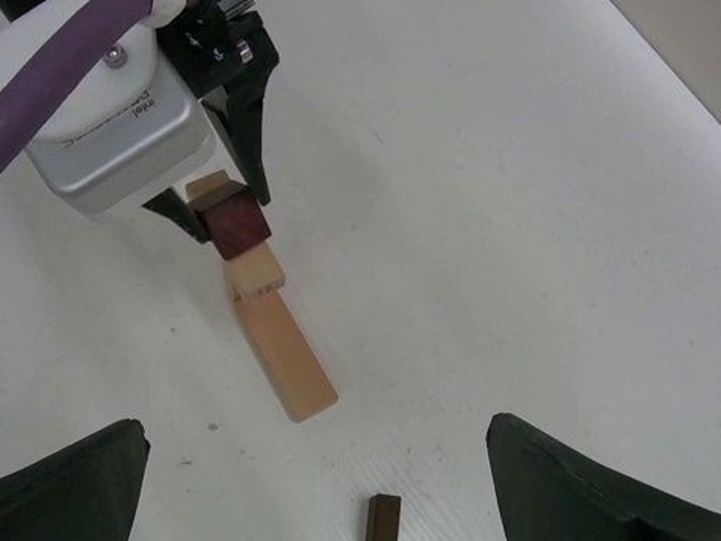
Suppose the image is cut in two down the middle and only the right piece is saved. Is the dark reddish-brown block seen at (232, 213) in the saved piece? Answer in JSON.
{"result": "no"}

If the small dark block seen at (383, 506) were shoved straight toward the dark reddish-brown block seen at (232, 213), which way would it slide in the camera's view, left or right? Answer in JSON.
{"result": "left"}

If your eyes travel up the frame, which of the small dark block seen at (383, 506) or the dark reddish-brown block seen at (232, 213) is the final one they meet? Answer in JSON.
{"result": "the dark reddish-brown block"}

